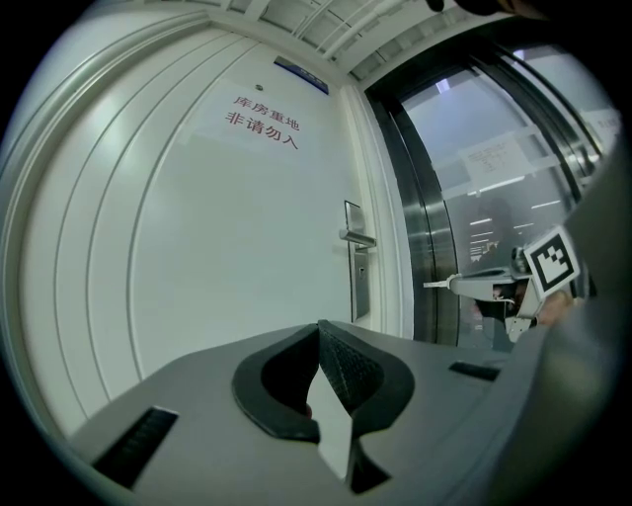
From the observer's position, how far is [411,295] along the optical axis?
55.1 cm

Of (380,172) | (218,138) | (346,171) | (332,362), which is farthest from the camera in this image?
(380,172)

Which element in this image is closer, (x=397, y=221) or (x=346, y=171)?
(x=346, y=171)

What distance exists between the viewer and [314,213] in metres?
0.335

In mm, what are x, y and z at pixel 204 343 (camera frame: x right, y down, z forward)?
(-167, 137, 166)

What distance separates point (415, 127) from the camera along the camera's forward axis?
69.1 cm

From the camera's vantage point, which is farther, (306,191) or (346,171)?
(346,171)

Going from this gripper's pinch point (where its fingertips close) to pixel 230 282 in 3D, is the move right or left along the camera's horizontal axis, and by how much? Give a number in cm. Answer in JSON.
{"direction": "left", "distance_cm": 14.4}

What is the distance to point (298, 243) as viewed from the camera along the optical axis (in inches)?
11.70

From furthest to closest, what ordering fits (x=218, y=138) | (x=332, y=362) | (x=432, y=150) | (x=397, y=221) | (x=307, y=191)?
(x=432, y=150) → (x=397, y=221) → (x=307, y=191) → (x=218, y=138) → (x=332, y=362)

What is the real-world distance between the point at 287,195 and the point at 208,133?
0.206 meters

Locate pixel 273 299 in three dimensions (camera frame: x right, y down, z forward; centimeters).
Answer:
(-7.9, 8.6, 24.6)

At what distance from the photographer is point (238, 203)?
232mm

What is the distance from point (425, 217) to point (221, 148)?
2.723 ft

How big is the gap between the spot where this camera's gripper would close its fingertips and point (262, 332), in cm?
17.5

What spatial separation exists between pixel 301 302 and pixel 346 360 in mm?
215

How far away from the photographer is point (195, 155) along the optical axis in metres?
0.188

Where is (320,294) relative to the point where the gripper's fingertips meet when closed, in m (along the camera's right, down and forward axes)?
(-0.004, 0.040, 0.200)

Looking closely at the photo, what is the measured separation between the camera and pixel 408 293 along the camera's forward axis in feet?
1.745

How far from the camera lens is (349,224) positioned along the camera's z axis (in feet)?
1.315

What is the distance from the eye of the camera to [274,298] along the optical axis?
24.7cm

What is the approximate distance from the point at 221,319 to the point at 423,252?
764 millimetres

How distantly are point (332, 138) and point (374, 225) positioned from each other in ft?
1.088

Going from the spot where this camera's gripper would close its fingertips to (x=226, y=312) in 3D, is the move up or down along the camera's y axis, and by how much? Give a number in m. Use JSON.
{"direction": "down", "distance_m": 0.042}

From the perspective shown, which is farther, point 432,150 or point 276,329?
point 432,150

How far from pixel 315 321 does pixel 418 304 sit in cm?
52.0

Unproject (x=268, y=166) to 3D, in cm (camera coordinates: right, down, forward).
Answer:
(-10.5, -17.5, 27.7)
